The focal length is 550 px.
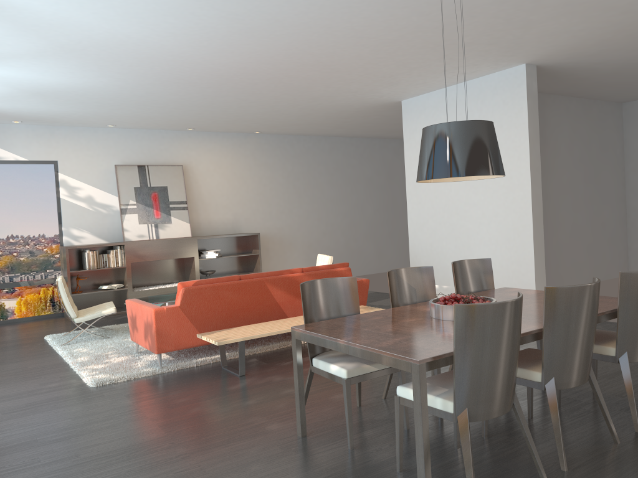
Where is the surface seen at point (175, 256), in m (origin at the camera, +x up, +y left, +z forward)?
(-0.39, 2.47, 9.52)

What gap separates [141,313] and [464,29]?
422 centimetres

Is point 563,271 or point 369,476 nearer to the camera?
point 369,476

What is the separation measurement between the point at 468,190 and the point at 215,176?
16.6 feet

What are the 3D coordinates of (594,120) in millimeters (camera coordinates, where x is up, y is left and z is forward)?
(1967, -4762, 9542)

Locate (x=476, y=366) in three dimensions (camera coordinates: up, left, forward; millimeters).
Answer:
(-625, -740, 2600)

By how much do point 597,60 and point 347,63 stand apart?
3169 mm

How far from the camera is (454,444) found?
3258mm

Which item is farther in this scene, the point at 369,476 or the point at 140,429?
the point at 140,429

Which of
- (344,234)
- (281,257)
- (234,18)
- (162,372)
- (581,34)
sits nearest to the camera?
(234,18)

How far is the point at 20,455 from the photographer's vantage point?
11.6 feet

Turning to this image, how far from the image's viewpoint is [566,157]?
29.8 feet

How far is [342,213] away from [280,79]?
225 inches

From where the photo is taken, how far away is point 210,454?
337cm

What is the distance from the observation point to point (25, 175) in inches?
351

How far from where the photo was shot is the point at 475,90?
7466 mm

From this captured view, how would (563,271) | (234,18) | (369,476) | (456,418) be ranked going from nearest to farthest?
(456,418)
(369,476)
(234,18)
(563,271)

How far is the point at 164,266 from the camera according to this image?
9426 millimetres

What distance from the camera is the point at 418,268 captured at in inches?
173

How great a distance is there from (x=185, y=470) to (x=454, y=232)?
567 centimetres

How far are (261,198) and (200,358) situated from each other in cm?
598

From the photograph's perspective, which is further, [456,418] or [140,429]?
[140,429]

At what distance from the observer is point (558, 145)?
8950 millimetres
